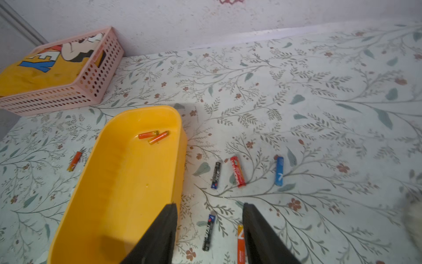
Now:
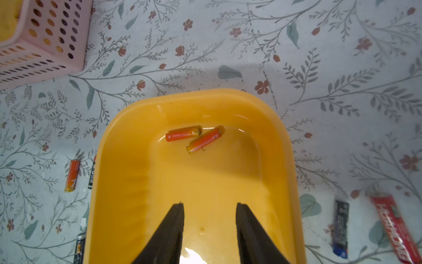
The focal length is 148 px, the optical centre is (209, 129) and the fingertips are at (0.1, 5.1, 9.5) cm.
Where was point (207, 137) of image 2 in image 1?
[160, 135]
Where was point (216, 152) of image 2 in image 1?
[164, 144]
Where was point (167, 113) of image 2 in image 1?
[140, 119]
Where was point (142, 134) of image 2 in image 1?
[125, 131]
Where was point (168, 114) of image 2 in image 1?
[140, 120]
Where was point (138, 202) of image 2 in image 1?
[113, 169]
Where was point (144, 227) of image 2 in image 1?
[113, 185]
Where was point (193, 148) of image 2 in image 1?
[152, 140]
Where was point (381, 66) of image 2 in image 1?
[243, 105]
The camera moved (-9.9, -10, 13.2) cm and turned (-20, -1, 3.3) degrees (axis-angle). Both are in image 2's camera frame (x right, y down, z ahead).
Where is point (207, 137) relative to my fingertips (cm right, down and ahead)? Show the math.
In image 1: (160, 135)
Lens distortion: small
Corrected for the turn = (160, 135) rotated by (20, 1, -3.3) degrees = (160, 85)
Parallax in y = 85 - 137 = -52 px
Pixels from centre = 85 - 129 = -44 px
Depth = (focal length · move down - pixels from centre · move ahead) / parallax = (148 · (-10) - (-44) · 13.2) / (-52) = (-1480 - (-580.8)) / (-52) = -899.2 / (-52) = 17.3 cm
Right of the camera = (x - centre x) · depth / focal length = (207 - 209) · 17.3 / 148 = -0.2 cm
Down from the camera = (y - centre y) · depth / focal length = (137 - 129) · 17.3 / 148 = 0.9 cm
Offset = (right, down, depth) - fingertips = (-0.2, 0.9, 17.3) - (0.1, 5.1, 9.5) = (-0.3, -4.2, 7.8) cm
Between the fingers? no
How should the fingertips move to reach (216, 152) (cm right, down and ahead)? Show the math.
In image 1: (164, 144)
Lens distortion: small
Corrected for the turn = (164, 144) rotated by (20, 1, -3.3) degrees = (165, 94)
Parallax in y = 94 - 152 = -58 px
Pixels from centre = 94 - 129 = -35 px
Depth = (focal length · move down - pixels from centre · move ahead) / parallax = (148 · (-10) - (-35) · 13.2) / (-58) = (-1480 - (-462)) / (-58) = -1018 / (-58) = 17.6 cm
Right of the camera ≈ 0.9 cm
Down from the camera ≈ 2.6 cm
Offset = (right, down, depth) - fingertips = (0.9, 2.6, 17.6) - (0.1, 5.1, 9.5) = (0.8, -2.5, 8.1) cm
Between the fingers? no
